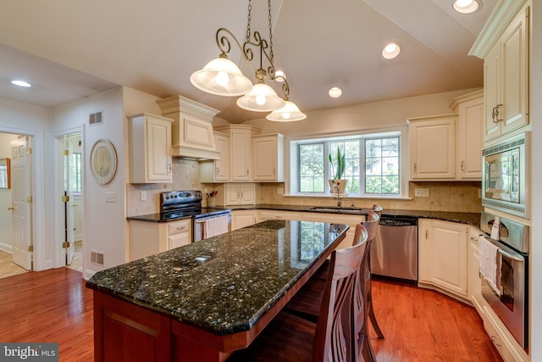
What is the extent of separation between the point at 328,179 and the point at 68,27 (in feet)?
12.0

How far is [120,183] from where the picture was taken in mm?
2943

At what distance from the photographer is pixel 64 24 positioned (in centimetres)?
209

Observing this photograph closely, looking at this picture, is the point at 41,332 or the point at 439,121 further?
the point at 439,121

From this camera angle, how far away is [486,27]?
1810mm

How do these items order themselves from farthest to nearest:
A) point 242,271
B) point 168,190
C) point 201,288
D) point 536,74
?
point 168,190, point 536,74, point 242,271, point 201,288

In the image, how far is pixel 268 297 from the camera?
2.68 ft

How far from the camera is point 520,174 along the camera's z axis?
146 centimetres

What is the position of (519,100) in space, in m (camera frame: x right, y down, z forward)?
(1.53, -0.49, 1.51)

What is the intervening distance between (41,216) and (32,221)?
6.0 inches

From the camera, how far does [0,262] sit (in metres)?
3.87

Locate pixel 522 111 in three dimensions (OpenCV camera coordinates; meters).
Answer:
(1.50, -0.41, 1.46)

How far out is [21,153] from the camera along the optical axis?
12.3 ft

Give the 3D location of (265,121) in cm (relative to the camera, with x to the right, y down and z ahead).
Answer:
(-10, -108, 446)

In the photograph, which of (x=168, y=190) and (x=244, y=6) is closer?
(x=244, y=6)

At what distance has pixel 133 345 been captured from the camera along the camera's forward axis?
2.89 ft

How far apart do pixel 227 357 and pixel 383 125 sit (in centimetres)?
351

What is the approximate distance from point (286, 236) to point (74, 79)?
295 cm

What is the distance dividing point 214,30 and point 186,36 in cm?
34

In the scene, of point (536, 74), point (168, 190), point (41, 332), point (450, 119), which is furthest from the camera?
point (168, 190)

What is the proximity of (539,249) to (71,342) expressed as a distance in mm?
3260

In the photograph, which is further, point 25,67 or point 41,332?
point 25,67

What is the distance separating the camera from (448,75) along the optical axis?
296 centimetres
